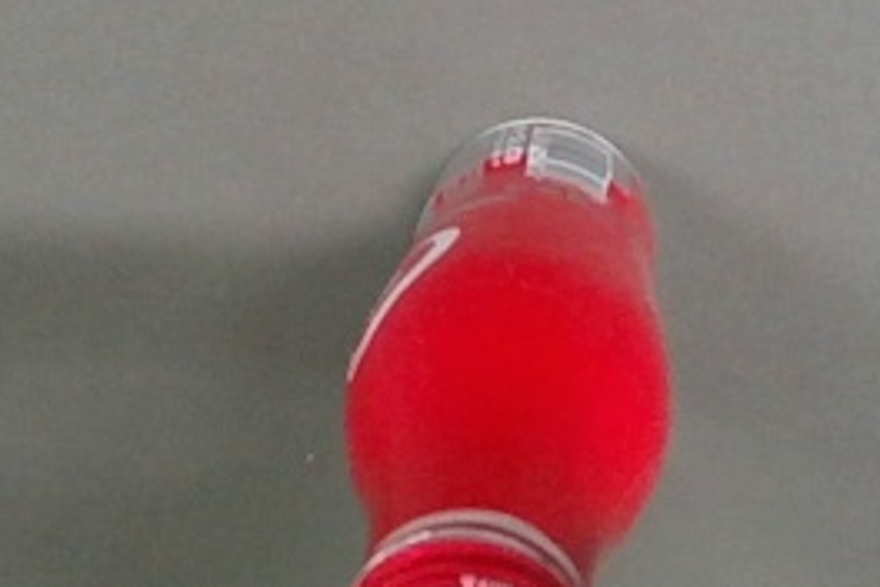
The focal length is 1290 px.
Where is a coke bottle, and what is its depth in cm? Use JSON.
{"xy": [505, 431], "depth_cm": 17.4}
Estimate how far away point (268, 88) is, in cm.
30.0
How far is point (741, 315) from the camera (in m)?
0.311
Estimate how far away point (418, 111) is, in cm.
30.0
